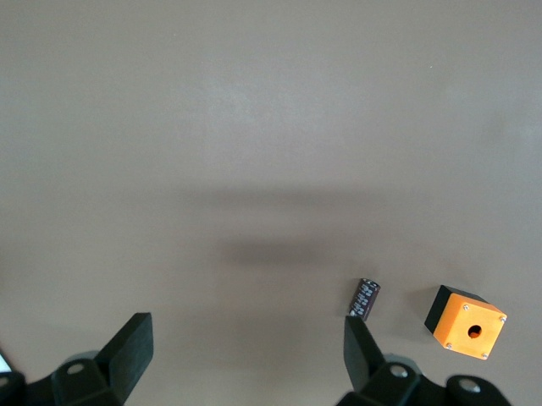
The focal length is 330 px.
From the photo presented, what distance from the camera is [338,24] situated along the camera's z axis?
0.459m

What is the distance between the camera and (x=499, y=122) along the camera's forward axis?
484 millimetres

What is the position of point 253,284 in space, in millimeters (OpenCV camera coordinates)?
(-31, 129, 528)

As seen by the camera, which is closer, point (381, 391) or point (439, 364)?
point (381, 391)

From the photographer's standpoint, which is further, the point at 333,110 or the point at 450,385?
the point at 333,110

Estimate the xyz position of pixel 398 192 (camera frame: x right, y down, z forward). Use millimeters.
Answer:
(192, -18, 502)

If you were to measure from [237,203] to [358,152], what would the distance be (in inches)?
7.81

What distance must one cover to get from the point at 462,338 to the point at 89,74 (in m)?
0.672

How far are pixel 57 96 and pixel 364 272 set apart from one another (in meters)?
0.537

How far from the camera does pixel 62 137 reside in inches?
19.08

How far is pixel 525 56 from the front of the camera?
0.468m

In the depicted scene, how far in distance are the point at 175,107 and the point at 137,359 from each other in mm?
409

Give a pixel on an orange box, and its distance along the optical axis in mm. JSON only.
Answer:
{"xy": [466, 321], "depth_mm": 479}

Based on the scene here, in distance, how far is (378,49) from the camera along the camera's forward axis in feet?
1.527

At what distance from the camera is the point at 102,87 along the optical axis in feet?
1.550

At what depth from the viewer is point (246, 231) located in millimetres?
512

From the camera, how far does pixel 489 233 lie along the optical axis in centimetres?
51.5

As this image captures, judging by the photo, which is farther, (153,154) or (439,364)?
(439,364)
